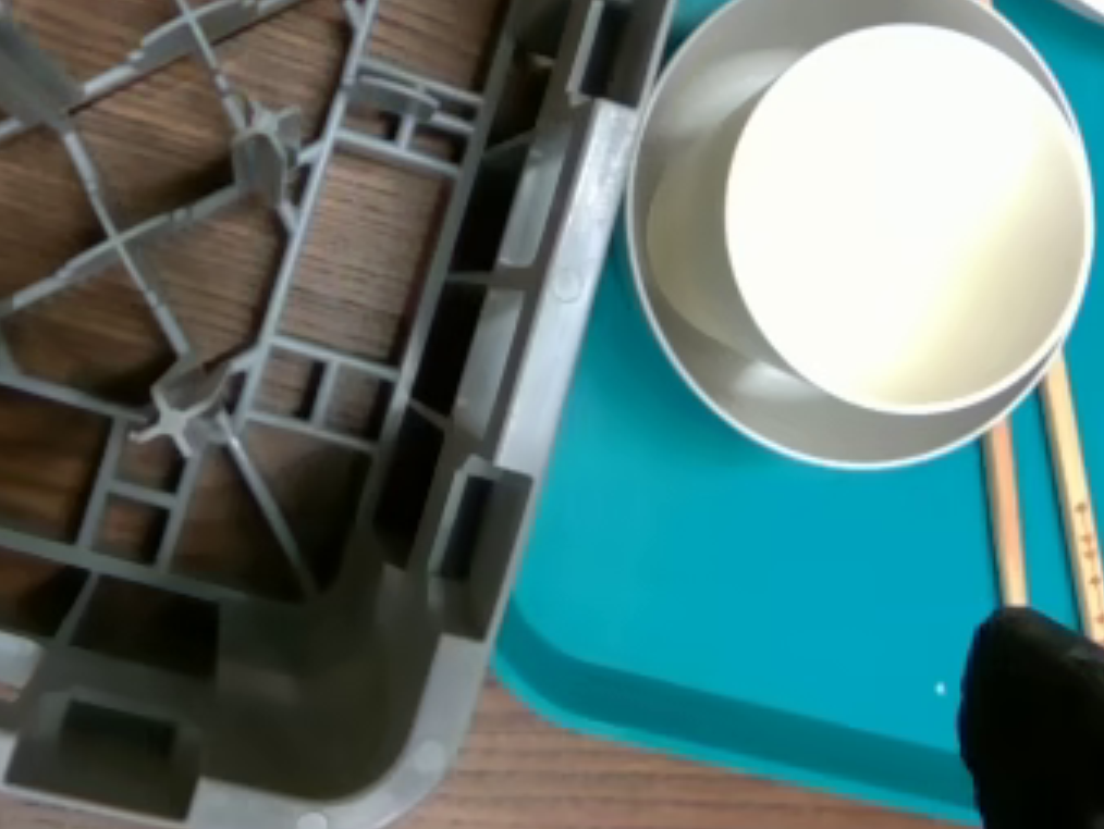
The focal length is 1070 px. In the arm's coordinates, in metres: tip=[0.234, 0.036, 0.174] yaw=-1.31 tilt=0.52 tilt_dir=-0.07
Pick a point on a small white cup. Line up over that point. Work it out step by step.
Small white cup: pixel (873, 210)
Going straight down, the gripper lands at: (330, 433)
Gap right in the image ≈ 0.101 m
Gap up in the image ≈ 0.052 m
Image right, in the arm's axes = (cos(yaw), sin(yaw)) = (cos(-1.31), sin(-1.31)) = (0.258, -0.966)
Image up, in the arm's axes = (-sin(yaw), cos(yaw)) = (0.966, 0.258)
Move = gap right * image right + gap up * image up = 0.101 * (0.258, -0.966) + 0.052 * (0.966, 0.258) = (0.076, -0.084) m
Goal = tip + move = (0.234, 0.036) + (0.076, -0.084) = (0.310, -0.048) m
Distance to move = sqrt(0.076^2 + (-0.084)^2) = 0.113 m
Lined up before moving (within 0.02 m)? 0.113 >= 0.02, so no
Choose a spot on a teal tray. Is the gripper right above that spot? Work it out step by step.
Teal tray: pixel (752, 602)
Going straight down, the gripper lands at: (330, 433)
Gap right in the image ≈ 0.117 m
Gap up in the image ≈ -0.049 m
Image right, in the arm's axes = (cos(yaw), sin(yaw)) = (cos(-1.31), sin(-1.31)) = (0.258, -0.966)
Image up, in the arm's axes = (-sin(yaw), cos(yaw)) = (0.966, 0.258)
Move = gap right * image right + gap up * image up = 0.117 * (0.258, -0.966) + (-0.049) * (0.966, 0.258) = (-0.017, -0.126) m
Goal = tip + move = (0.234, 0.036) + (-0.017, -0.126) = (0.217, -0.090) m
Distance to move = sqrt((-0.017)^2 + (-0.126)^2) = 0.127 m
Lined up (within 0.02 m)? 0.127 >= 0.02, so no
